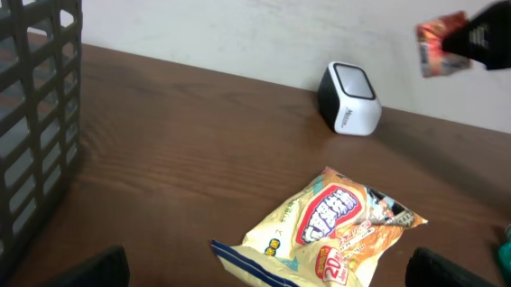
How far away from the fingertips is the packet at (441,63)?
A: 39 cm
B: 26 cm
C: 59 cm
D: 18 cm
Answer: A
What is the lateral distance, with direction, from the gripper tips to the snack bag at (304,257)?
A: 3 cm to the right
B: 3 cm to the left
Answer: A
By how much should the gripper move forward to bring its tips level with the snack bag at (304,257)?
A: 12 cm
B: 24 cm
C: 3 cm
D: 6 cm
Answer: A
